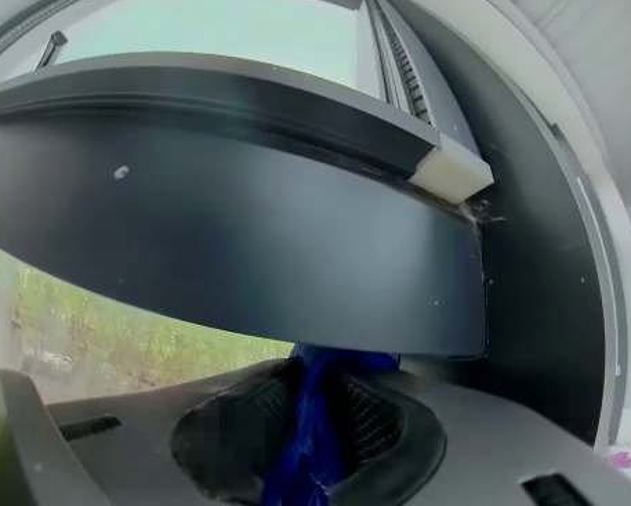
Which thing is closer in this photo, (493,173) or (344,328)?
(344,328)

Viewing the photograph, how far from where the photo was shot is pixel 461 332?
72 mm

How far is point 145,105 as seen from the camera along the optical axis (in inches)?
2.62

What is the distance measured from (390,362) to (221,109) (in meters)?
0.14

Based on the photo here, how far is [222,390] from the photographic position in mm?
63

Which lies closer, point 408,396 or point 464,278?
point 408,396

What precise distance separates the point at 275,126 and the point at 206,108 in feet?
0.10

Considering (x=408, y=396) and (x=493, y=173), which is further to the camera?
(x=493, y=173)

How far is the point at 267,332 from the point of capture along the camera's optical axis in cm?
5.5

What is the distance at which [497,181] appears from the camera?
0.09 metres

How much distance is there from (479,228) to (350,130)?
0.269 ft

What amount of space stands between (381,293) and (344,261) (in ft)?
0.06

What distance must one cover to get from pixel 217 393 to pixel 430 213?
112mm

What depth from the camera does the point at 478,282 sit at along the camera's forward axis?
8.3 cm

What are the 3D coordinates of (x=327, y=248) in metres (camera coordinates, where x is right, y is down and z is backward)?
(0.004, -0.002, -0.069)

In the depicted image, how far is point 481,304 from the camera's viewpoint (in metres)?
0.08

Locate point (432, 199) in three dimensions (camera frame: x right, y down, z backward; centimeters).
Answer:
(5.6, -2.6, -9.1)

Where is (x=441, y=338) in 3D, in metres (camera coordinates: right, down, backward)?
(0.048, 0.032, -0.069)

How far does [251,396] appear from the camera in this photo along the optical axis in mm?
67

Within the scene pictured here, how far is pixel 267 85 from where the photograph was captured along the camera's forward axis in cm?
6.5

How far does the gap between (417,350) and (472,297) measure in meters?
0.04
